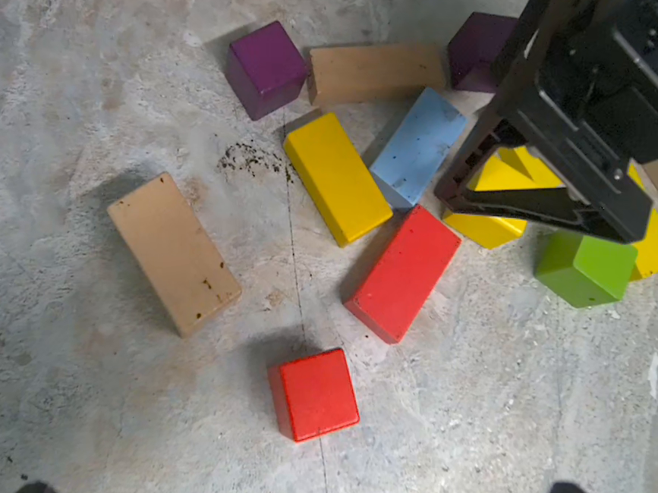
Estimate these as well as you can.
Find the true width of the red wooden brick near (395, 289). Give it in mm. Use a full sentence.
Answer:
The width of the red wooden brick near (395, 289) is 29 mm.
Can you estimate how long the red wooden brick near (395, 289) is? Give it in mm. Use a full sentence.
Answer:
The actual length of the red wooden brick near (395, 289) is close to 62 mm.
